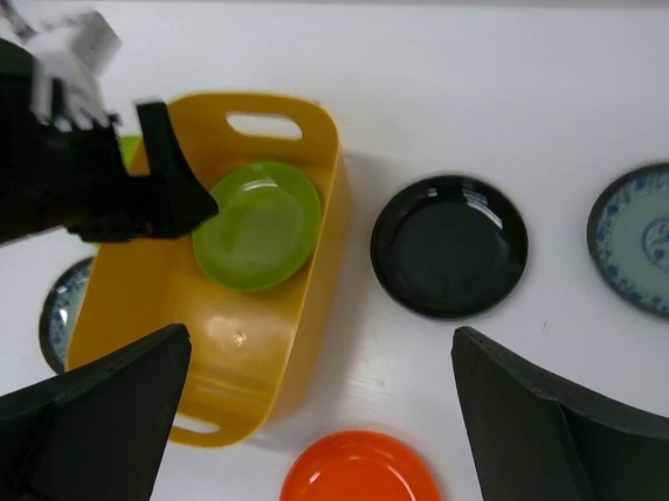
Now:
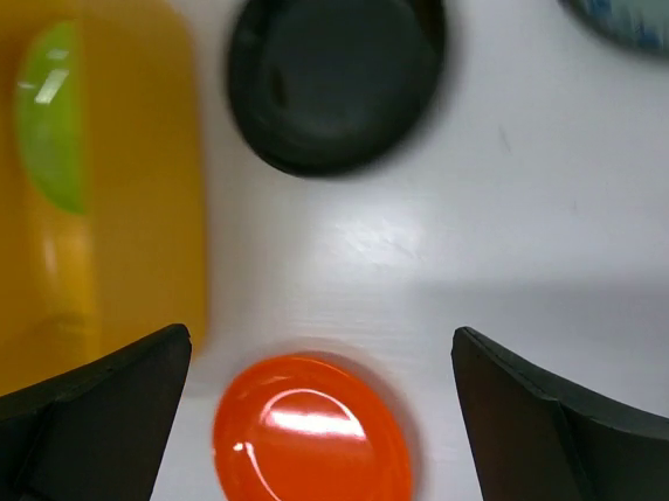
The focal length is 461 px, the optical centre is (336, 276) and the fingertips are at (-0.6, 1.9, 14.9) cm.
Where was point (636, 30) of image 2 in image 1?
[629, 288]
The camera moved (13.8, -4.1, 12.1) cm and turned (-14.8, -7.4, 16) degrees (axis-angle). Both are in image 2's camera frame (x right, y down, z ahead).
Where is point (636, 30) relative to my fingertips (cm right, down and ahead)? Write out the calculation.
In image 1: (629, 288)
Lens distortion: small
Corrected for the turn = (629, 288) rotated by (14.8, 7.4, -16) degrees = (712, 58)
Shift in x = 712 - 636 = 76 px
Pixels from centre = 712 - 336 = 376 px
Depth = (focal length * move right - pixels from centre * move ahead) / shift = (461 * 13.8 - 376 * 12.1) / 76 = (6361.8 - 4549.6) / 76 = 1812.2 / 76 = 23.8 cm
Right of the camera: about 15.7 cm
Down from the camera: about -12.9 cm
Offset = (right, down, depth) - fingertips = (15.7, -12.9, 23.8) - (-0.6, 1.9, 14.9) = (16.3, -14.8, 8.9) cm
Is that point where the fingertips would close? no
